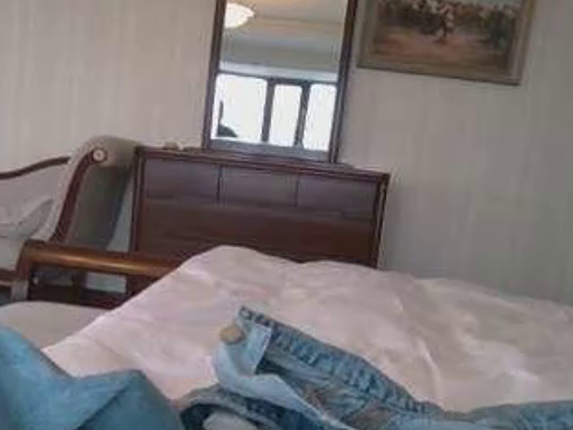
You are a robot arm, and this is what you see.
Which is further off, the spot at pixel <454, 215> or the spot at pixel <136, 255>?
the spot at pixel <454, 215>
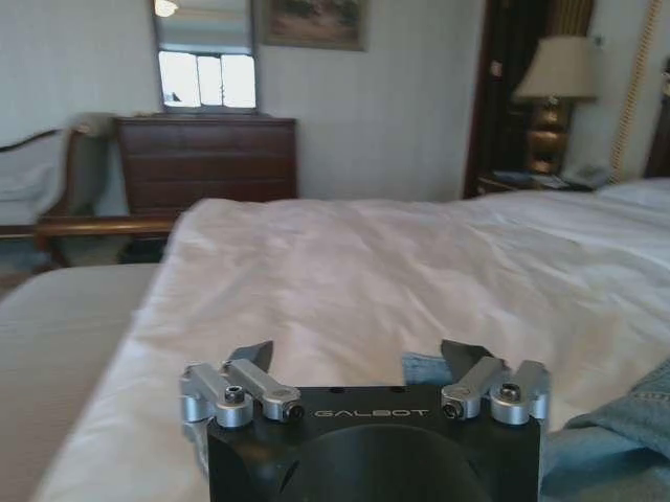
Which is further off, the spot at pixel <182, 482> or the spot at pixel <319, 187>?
the spot at pixel <319, 187>
